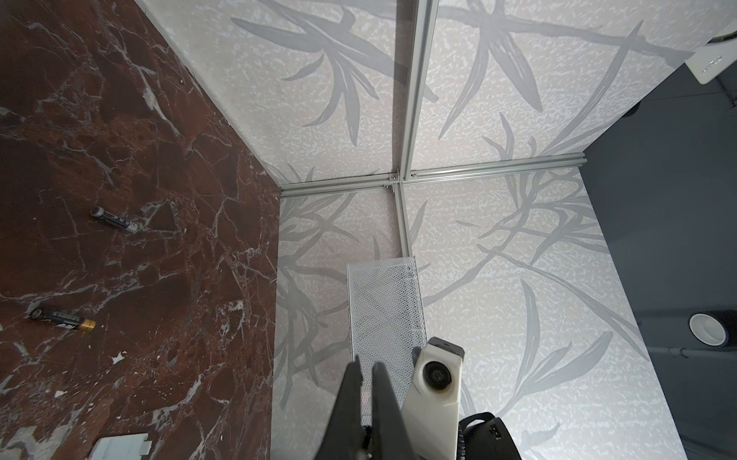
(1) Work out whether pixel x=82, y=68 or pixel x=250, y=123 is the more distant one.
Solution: pixel x=250, y=123
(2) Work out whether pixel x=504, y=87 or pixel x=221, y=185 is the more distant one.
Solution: pixel x=504, y=87
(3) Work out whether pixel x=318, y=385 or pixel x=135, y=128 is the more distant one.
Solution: pixel x=318, y=385
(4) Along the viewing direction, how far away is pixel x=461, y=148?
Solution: approx. 0.747 metres
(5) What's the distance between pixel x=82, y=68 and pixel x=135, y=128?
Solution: approx. 0.065 metres
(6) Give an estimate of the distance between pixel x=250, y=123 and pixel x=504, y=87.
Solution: approx. 0.571 metres
